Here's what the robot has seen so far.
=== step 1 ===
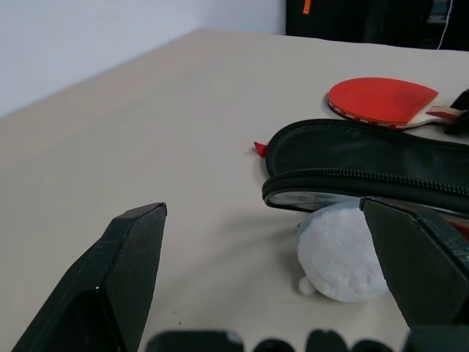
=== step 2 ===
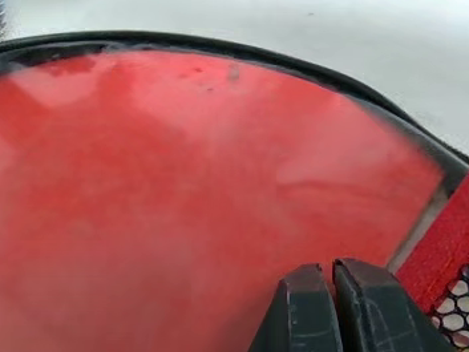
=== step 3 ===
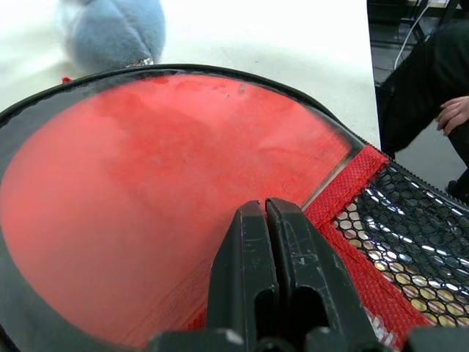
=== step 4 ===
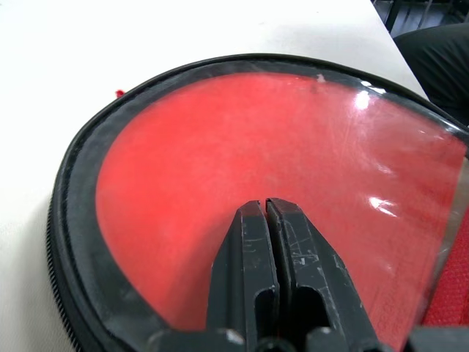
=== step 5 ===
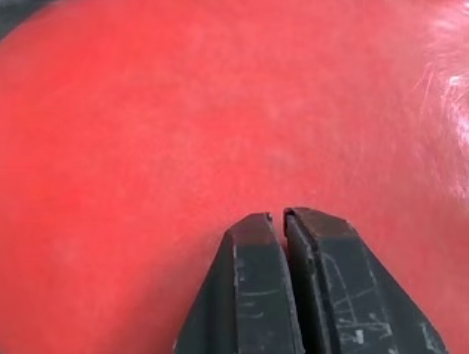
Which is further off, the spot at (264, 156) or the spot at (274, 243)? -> That would be the spot at (264, 156).
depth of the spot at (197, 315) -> It's about 2.8 inches away.
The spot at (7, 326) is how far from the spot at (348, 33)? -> About 4.4 inches, straight-line.
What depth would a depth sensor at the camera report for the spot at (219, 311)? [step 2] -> It's 4.1 inches away.
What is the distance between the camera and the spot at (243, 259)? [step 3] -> The depth is 2.6 inches.
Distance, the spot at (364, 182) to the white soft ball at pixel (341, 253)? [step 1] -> Looks like 2.3 inches.
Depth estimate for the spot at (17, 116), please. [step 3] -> Around 5.4 inches.
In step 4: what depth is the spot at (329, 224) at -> It's 4.4 inches away.
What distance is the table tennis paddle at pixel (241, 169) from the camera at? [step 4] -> Estimated at 4.9 inches.
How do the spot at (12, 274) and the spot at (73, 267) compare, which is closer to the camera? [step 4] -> The spot at (73, 267), I think.
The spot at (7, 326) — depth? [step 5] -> Depth: 3.6 inches.
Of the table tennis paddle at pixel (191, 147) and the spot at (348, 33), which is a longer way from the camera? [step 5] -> The more distant is the spot at (348, 33).
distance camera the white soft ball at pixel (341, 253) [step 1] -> About 6.5 inches.
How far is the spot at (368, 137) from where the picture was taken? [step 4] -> About 5.7 inches.
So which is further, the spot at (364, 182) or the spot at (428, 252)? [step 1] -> The spot at (364, 182) is farther.
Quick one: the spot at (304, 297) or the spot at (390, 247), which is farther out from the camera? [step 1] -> I'd go with the spot at (304, 297).
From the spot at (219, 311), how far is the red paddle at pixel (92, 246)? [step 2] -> Straight line: 1.3 inches.
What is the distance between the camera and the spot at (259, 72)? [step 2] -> Close to 6.1 inches.
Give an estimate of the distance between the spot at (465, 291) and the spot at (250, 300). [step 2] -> Straight line: 1.8 inches.
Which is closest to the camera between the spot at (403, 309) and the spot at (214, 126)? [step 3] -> Should be the spot at (403, 309).
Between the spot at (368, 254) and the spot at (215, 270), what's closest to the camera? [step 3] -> Going with the spot at (215, 270).
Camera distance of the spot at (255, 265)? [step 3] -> Close to 2.5 inches.
